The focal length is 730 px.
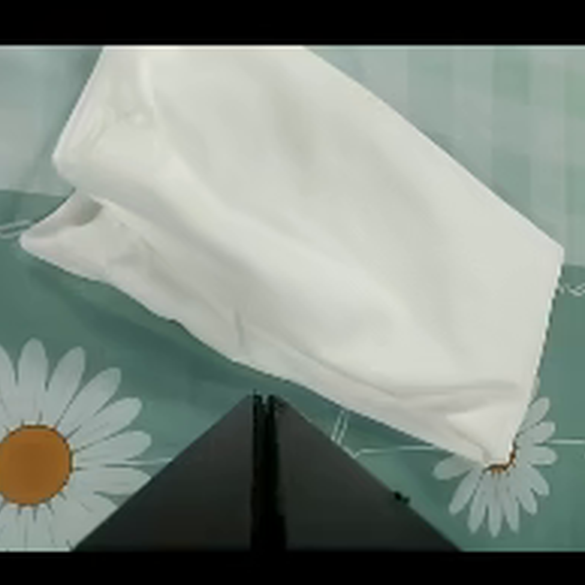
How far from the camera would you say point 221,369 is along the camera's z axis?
400 mm

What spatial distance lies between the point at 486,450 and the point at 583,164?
0.253m

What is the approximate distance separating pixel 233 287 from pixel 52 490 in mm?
138

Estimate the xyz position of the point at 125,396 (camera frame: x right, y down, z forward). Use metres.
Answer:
(-0.086, 0.053, 0.369)

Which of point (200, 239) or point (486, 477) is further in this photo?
point (486, 477)

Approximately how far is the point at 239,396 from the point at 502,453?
0.185 metres

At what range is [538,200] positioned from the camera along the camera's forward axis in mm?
547

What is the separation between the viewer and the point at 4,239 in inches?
13.52

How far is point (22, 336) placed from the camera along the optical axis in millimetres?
344

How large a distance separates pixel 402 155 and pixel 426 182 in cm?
2.3

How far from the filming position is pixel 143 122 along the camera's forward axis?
0.377 metres

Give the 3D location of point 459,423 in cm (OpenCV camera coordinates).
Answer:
(10.5, 8.3, 45.6)

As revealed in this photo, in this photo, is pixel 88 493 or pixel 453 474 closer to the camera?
pixel 88 493

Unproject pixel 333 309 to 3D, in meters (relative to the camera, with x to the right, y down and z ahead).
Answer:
(0.023, 0.010, 0.419)

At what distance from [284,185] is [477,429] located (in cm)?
19.8

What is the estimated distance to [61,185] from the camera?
36.0 centimetres

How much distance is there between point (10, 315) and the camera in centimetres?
34.2

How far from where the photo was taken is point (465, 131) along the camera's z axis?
1.679 feet

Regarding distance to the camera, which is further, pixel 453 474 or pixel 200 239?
pixel 453 474

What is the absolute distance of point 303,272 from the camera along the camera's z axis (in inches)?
16.13

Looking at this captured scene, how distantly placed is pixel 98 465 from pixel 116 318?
0.075 metres
